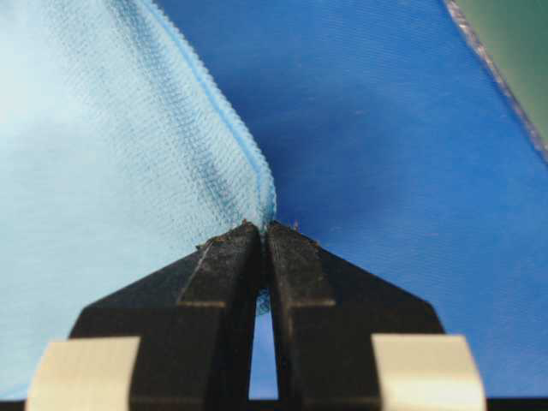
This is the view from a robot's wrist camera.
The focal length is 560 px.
| closest between the spot at x=509, y=152 and the spot at x=238, y=240 | The spot at x=238, y=240 |
| the spot at x=98, y=140-the spot at x=151, y=372 closer to camera | The spot at x=151, y=372 |
| the spot at x=194, y=24 depth from viewpoint | 24 cm |
| measured depth of the spot at x=426, y=152 | 25 cm |
